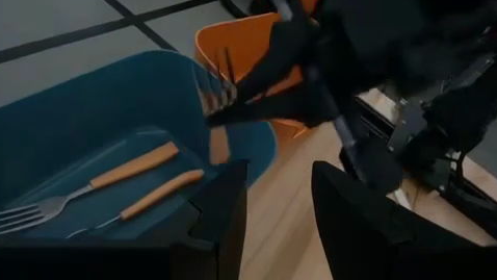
tcp to the blue bin at (16, 157) along the approach axis, how far
(Unit: cm) Number only.
16.4
In the wrist cam view, is the orange bin at (242, 34) up or down from where the gripper points, and by how much, in cm? Number only. Count down as positive.
-0.4
In this wrist-cam shot, is the orange bin at (242, 34) on the left or the right side of the fingers?
left
How much do the fingers need to go left or right to get in line with the blue bin at (16, 157), in cm? Number only. Use signs: + is right.
-21.8
fingers to the handle at (193, 175) how far
(Unit: cm) Number only.
32.5
What forward advance puts the fingertips level with the orange bin at (242, 34), in cm? Number only.
43.3
